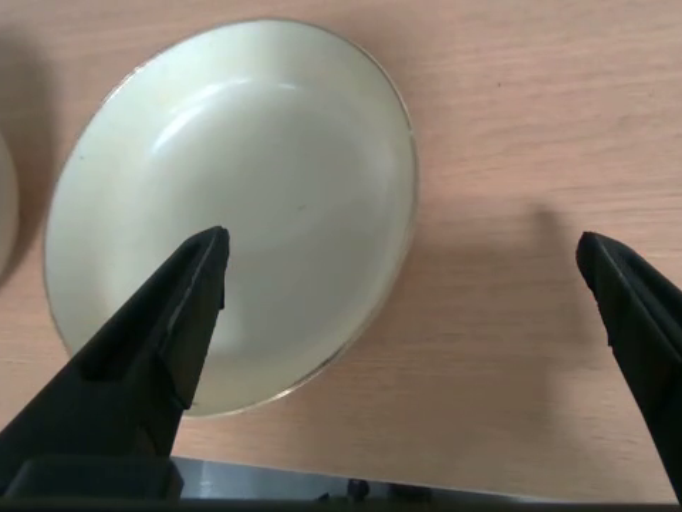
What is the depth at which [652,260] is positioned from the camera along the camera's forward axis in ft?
0.470

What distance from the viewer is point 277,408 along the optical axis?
17.0 centimetres

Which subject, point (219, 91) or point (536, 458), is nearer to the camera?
point (536, 458)

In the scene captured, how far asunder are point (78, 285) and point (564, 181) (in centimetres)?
18.6

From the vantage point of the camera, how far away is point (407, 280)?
169 millimetres

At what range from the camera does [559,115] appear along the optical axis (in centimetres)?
17.0

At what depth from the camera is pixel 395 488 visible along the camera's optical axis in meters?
0.151

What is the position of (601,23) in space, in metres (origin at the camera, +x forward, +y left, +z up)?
(0.176, -0.103, 0.092)

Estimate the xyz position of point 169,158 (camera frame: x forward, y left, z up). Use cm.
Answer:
(20.5, 7.3, 4.2)

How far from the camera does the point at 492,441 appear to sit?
5.62 inches

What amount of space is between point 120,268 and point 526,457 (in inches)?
6.57

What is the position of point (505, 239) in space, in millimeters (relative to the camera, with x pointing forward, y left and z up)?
(162, -58, 6)

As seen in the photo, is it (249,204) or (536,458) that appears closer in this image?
(536,458)

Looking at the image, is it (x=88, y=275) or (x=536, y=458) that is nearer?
(x=536, y=458)

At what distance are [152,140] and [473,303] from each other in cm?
15.0

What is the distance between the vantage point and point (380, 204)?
0.172m

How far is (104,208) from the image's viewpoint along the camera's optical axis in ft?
0.656

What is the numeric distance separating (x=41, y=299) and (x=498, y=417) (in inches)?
7.97

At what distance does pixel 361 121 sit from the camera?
177 millimetres

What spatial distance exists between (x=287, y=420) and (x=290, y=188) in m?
0.090

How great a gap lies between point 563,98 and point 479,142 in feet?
0.115
